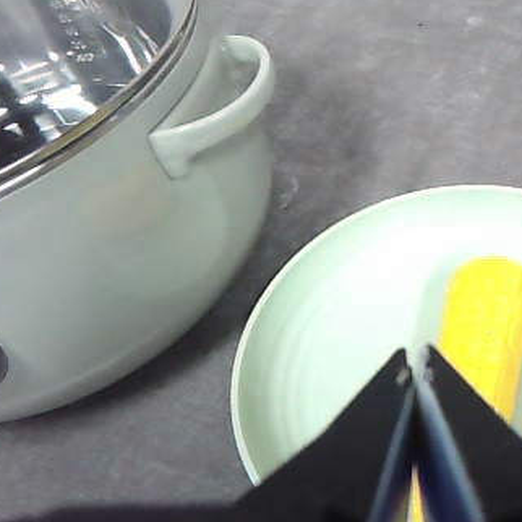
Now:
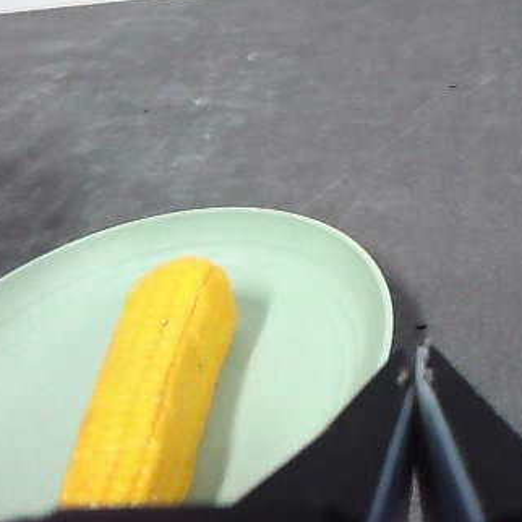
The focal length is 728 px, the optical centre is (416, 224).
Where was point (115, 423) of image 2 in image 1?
hidden
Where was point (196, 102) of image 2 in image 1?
[470, 22]
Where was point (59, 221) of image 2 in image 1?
[353, 152]
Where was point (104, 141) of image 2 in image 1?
[384, 59]
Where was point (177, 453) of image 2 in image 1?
hidden
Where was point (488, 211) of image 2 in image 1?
out of view
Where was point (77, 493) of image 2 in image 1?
hidden
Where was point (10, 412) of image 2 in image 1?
[340, 359]
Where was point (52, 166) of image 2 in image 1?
[339, 81]
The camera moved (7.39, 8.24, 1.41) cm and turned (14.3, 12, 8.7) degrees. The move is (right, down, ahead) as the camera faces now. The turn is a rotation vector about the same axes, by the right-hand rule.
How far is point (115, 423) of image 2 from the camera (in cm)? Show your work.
In image 1: hidden, so can't triangulate
Estimated depth: about 23.6 cm
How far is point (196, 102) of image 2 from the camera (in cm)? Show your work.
In image 1: (470, 22)
Lens distortion: small
Corrected for the turn = (470, 22) rotated by (-14.3, -12, -8.7) degrees = (301, 213)
Parallax in y = 213 - 102 = 111 px
Pixels from centre = 213 - 224 = -11 px
Depth = (focal length * move down - pixels from centre * move ahead) / parallax = (728 * 8.24 - (-11) * 1.41) / 111 = (5998.72 - (-15.51)) / 111 = 6014.23 / 111 = 54.2 cm
